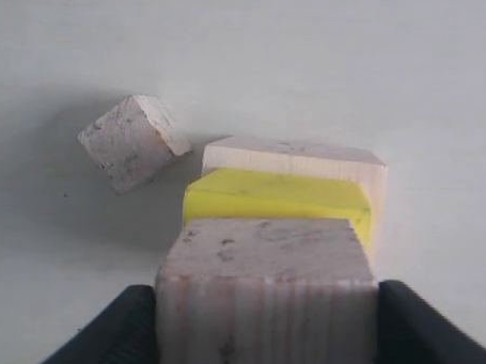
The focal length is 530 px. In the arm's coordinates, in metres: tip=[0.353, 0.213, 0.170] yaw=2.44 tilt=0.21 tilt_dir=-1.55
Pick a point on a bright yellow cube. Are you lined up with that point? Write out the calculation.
Bright yellow cube: pixel (229, 193)
Going straight down, the gripper lands at: (265, 324)
Gap right in the image: about -0.018 m
Gap up in the image: about 0.018 m
Image right, in the arm's axes = (cos(yaw), sin(yaw)) = (cos(2.44), sin(2.44)) = (-0.764, 0.645)
Image up, in the arm's axes = (-sin(yaw), cos(yaw)) = (-0.645, -0.764)
Move = gap right * image right + gap up * image up = -0.018 * (-0.764, 0.645) + 0.018 * (-0.645, -0.764) = (0.002, -0.025) m
New position = tip + move = (0.353, 0.213) + (0.002, -0.025) = (0.355, 0.188) m
Distance to move = sqrt(0.002^2 + (-0.025)^2) = 0.025 m
Lined up (within 0.02 m)? 0.025 >= 0.02, so no
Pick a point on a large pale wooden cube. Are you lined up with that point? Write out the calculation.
Large pale wooden cube: pixel (266, 302)
Going straight down, the gripper lands at: (265, 324)
Gap right in the image: about 0.001 m
Gap up in the image: about 0.011 m
Image right, in the arm's axes = (cos(yaw), sin(yaw)) = (cos(2.44), sin(2.44)) = (-0.764, 0.645)
Image up, in the arm's axes = (-sin(yaw), cos(yaw)) = (-0.645, -0.764)
Move = gap right * image right + gap up * image up = 0.001 * (-0.764, 0.645) + 0.011 * (-0.645, -0.764) = (-0.008, -0.008) m
New position = tip + move = (0.353, 0.213) + (-0.008, -0.008) = (0.345, 0.205) m
Distance to move = sqrt((-0.008)^2 + (-0.008)^2) = 0.011 m
Lined up (within 0.02 m)? 0.011 < 0.02, so yes
